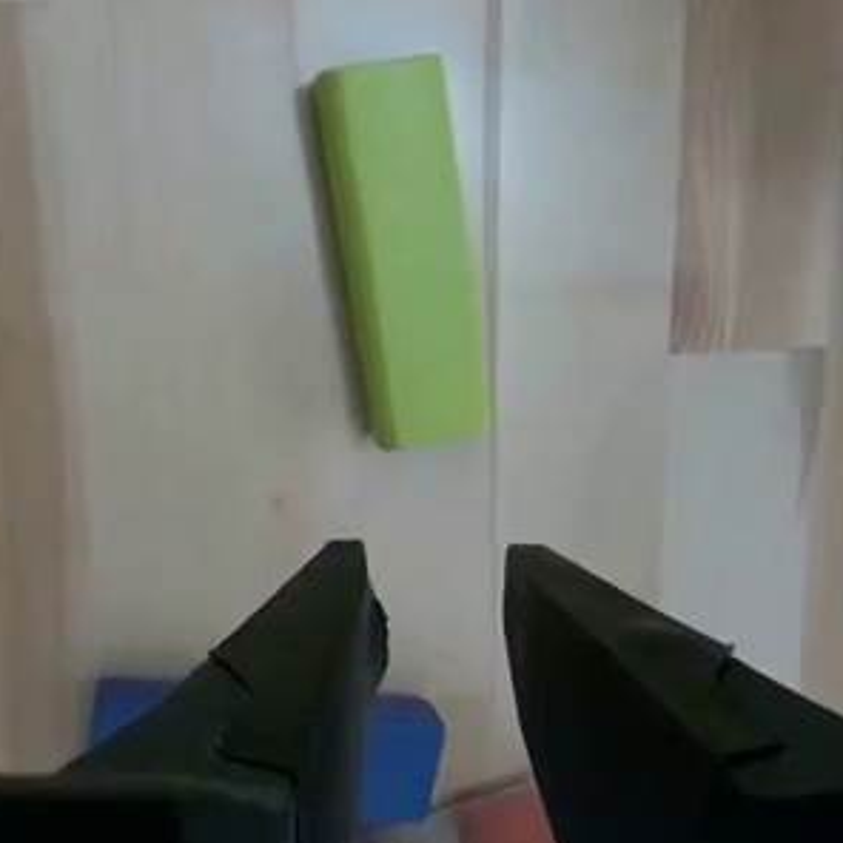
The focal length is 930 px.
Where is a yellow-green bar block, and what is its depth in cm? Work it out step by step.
Location: (380, 101)
Endpoints: (374, 64), (439, 443)
Size in pixels = √((439 - 374)² + (443 - 64)²) = 385 px
Real size ≈ 7.6 cm
Depth = focal length × real size / size in pixels = 930 × 7.6 / 385 = 18.4 cm
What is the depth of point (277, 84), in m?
0.184
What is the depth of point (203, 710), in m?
0.066
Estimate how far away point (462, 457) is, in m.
0.210
